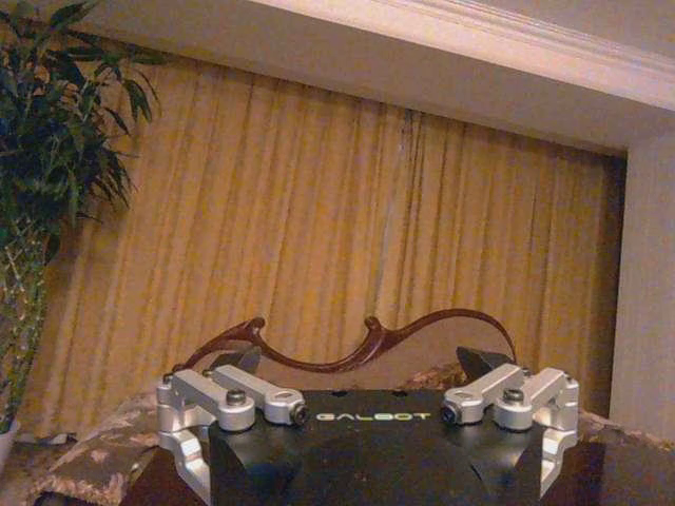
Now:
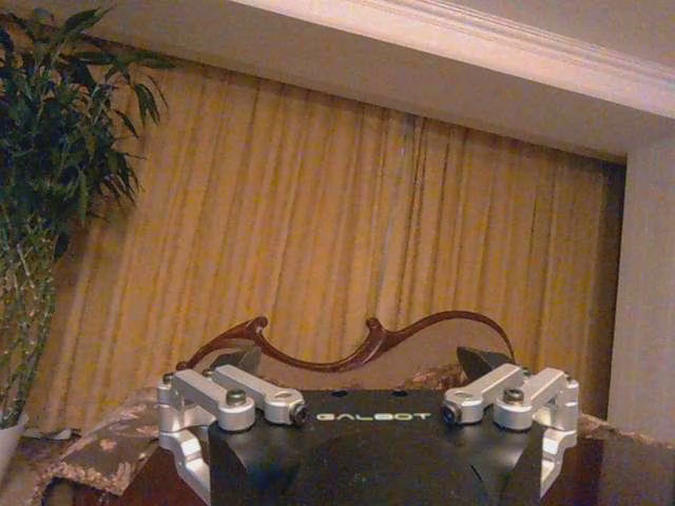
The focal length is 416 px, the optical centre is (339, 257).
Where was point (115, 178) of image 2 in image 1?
[107, 178]
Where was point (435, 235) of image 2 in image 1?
[434, 232]
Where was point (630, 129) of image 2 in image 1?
[631, 122]
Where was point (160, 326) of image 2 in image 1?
[156, 327]
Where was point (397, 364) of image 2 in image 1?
[397, 364]
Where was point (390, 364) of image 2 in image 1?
[390, 364]
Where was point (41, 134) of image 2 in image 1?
[29, 132]
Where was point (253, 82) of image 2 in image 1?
[247, 78]
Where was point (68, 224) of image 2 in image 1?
[59, 225]
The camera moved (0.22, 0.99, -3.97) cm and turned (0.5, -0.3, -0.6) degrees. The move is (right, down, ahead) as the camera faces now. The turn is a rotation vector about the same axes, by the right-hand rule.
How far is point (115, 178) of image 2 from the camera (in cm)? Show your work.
Same point in image 1: (107, 178)
Lens distortion: small
Without the rotation = (107, 178) rotated by (-0.5, 0.3, 0.6) degrees = (111, 180)
Parallax in x = 111 − 115 = -4 px, too small to triangulate
Depth ≈ 204.1 cm
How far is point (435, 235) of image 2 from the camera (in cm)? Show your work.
Same point in image 1: (434, 232)
Lens distortion: small
Without the rotation = (434, 232) rotated by (-0.5, 0.3, 0.6) degrees = (436, 237)
Parallax in y = 237 − 235 = 2 px, too small to triangulate
Depth ≈ 277.2 cm
